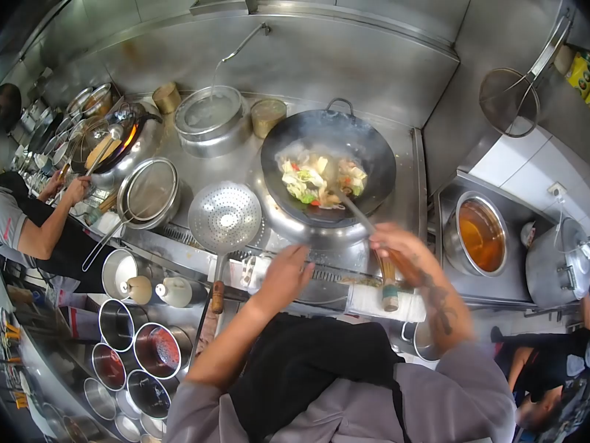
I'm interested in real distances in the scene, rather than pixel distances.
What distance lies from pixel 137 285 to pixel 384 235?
0.631 m

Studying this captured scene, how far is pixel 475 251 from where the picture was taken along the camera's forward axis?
0.606m

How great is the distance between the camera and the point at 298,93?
1046 mm

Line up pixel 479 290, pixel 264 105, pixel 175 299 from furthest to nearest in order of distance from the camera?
pixel 264 105 → pixel 479 290 → pixel 175 299

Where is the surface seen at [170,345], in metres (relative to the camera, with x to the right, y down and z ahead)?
(-0.390, 0.389, 0.562)

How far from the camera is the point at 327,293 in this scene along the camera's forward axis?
67.3cm

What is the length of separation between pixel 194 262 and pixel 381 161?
73.1 centimetres

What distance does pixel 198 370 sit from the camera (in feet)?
1.080

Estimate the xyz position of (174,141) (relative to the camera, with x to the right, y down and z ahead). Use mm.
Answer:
(-600, -391, 966)

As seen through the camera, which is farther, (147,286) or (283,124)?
(283,124)

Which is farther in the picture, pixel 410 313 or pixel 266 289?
pixel 410 313

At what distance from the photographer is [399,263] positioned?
0.435 m

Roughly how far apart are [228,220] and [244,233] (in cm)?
8.3

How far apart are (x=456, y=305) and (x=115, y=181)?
1.342 metres

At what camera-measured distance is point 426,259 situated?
0.401 m

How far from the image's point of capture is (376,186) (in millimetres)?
706

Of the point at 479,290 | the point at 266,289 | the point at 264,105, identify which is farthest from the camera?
the point at 264,105

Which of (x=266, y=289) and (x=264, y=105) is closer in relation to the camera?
(x=266, y=289)

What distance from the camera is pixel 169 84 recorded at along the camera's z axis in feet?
3.124

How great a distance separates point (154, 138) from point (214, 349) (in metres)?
1.051

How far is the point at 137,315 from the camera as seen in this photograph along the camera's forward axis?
0.616m

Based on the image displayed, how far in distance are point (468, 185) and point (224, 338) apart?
34.72 inches

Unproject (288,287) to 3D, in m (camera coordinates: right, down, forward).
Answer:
(-0.012, 0.123, 0.412)
